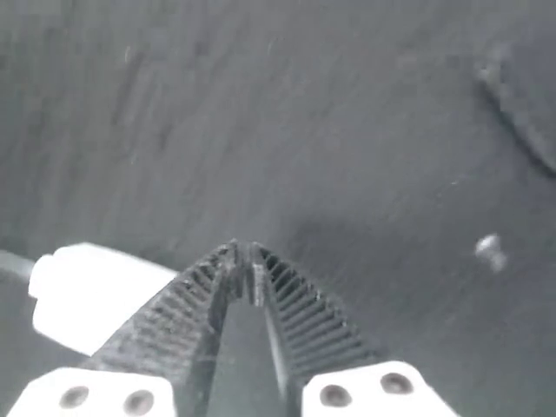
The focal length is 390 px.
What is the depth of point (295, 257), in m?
0.145
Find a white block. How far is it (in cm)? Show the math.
Position in the image: (95, 291)
Endpoints: (60, 344), (94, 244)
Size in pixels = sqrt((94 - 60)^2 + (344 - 244)^2) = 106 px
Physical size ≈ 4.0 cm
Depth = focal length * physical size / size in pixels = 390 * 4.0 / 106 = 14.7 cm
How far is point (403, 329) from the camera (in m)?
0.145
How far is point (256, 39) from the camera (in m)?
0.144
